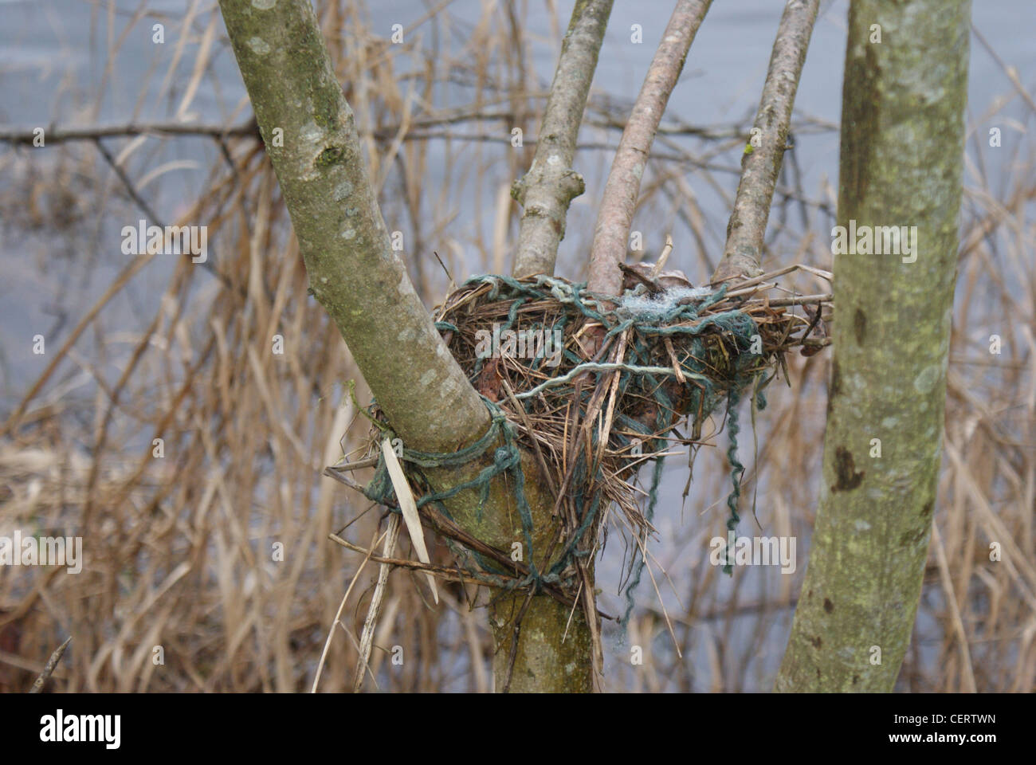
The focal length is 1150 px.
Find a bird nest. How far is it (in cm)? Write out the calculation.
Location: (614, 386)
Endpoints: (365, 490), (829, 296)
Span in pixels = sqrt((829 - 365)^2 + (490 - 296)^2) = 503 px
Real span ≈ 18.0 cm
Depth = focal length * real span / span in pixels = 1150 * 18.0 / 503 = 41.2 cm
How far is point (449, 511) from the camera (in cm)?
39.2
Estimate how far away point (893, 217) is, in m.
0.302
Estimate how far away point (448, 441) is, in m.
0.369
